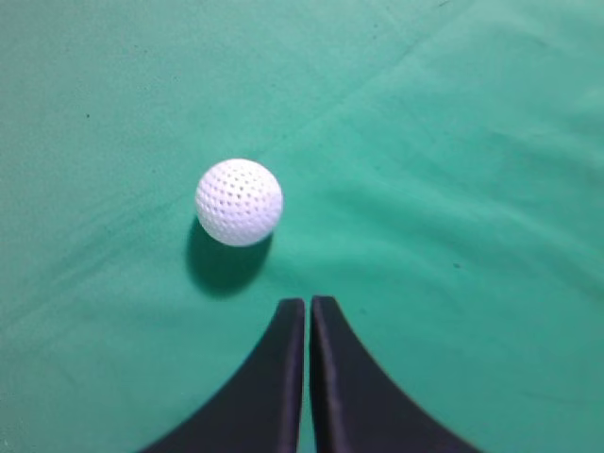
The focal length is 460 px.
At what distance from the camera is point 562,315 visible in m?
0.240

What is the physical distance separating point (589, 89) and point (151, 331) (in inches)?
10.43

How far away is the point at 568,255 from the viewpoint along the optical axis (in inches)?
9.59

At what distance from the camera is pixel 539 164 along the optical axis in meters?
0.249

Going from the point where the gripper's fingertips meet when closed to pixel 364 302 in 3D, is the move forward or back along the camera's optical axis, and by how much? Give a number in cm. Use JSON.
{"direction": "forward", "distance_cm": 11.6}

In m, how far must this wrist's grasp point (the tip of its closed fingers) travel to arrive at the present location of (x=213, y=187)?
0.101

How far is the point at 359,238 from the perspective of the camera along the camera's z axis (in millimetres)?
240

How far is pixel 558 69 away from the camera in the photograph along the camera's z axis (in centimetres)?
25.7

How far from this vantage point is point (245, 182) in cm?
20.3

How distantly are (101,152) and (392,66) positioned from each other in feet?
0.526

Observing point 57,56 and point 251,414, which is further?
point 57,56

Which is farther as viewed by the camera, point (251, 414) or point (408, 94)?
point (408, 94)

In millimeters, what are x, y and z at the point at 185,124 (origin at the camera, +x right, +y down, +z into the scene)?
(-61, -46, 245)

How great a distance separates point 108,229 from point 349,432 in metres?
0.202

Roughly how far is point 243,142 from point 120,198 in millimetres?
69

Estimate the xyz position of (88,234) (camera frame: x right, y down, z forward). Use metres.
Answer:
(-0.108, 0.012, 0.235)

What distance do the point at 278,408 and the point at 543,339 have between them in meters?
0.212

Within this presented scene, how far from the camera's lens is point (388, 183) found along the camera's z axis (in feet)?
0.802

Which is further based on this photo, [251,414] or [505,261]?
[505,261]

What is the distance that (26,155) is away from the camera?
0.239 m

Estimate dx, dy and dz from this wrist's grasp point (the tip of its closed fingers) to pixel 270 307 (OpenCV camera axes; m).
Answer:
(-0.018, 0.017, 0.114)

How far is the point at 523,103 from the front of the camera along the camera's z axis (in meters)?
0.254

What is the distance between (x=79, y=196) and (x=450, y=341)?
0.202 metres

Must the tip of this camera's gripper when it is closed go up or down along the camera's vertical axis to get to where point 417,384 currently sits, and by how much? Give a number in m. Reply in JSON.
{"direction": "down", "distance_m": 0.055}

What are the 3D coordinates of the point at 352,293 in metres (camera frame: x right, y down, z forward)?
(0.026, 0.042, 0.237)
